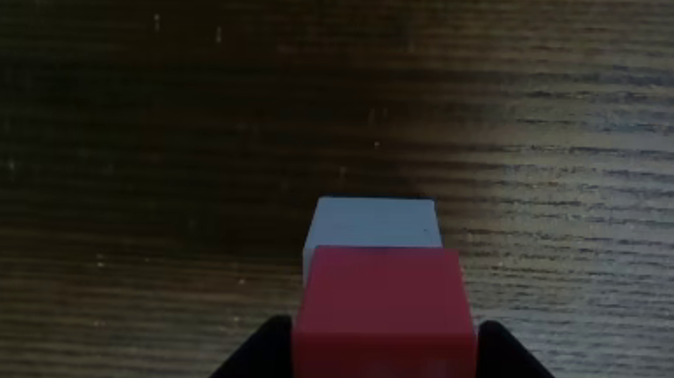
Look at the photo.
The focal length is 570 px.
If a sensor reports each object's distance from the lens in meters, which reading would be higher, the pale cube at column 375, row 223 or the red cube at column 386, row 375? Answer in JSON. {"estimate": "the pale cube"}
Were both items moved onto the same ray from the camera without changing their distances, which would be the occluder, the red cube at column 386, row 375 or the pale cube at column 375, row 223? Answer in JSON. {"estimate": "the red cube"}
